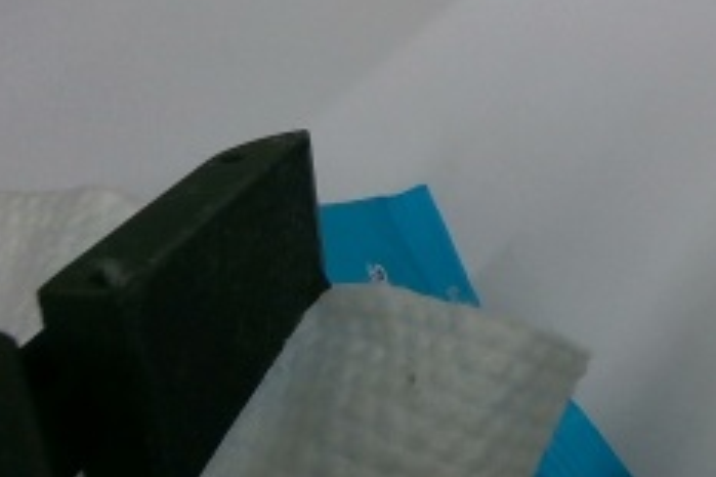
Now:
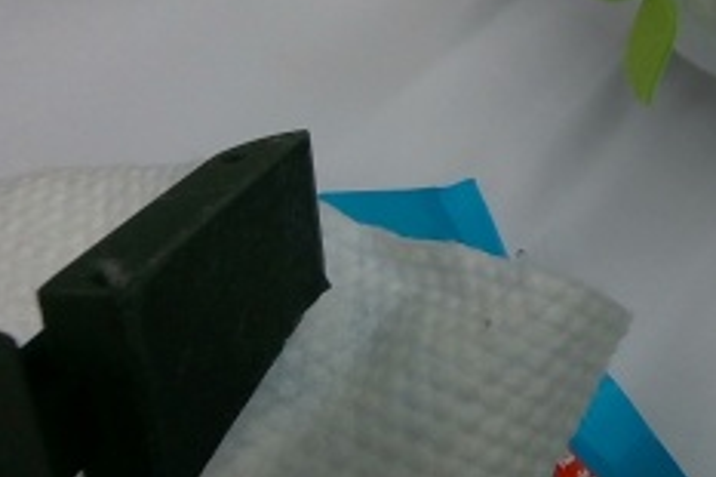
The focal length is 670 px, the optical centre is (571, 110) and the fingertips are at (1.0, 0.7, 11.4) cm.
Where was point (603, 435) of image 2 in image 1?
[566, 470]
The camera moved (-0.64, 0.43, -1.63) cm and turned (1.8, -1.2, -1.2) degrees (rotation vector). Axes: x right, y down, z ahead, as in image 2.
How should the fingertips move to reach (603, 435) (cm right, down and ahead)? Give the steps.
In image 1: (566, 470)
Lens distortion: small
Corrected for the turn = (566, 470) rotated by (-1.8, 1.2, 1.2) degrees = (572, 498)
Shift in y = 498 - 435 = 63 px
Pixels from centre = 498 - 110 = 388 px
Depth = (focal length · move down - pixels from centre · move ahead) / shift = (670 · 0.43 - 388 · (-1.63)) / 63 = (288.1 - (-632.44)) / 63 = 920.54 / 63 = 14.6 cm
Right of the camera = (x - centre x) · depth / focal length = (603 - 571) · 14.6 / 670 = 0.7 cm
Down from the camera = (y - centre y) · depth / focal length = (435 - 110) · 14.6 / 670 = 7.1 cm
From the fingertips = (right, down, depth) - fingertips = (0.7, 7.1, 14.6) - (1.0, 0.7, 11.4) = (-0.3, 6.4, 3.2) cm
Between the fingers? no
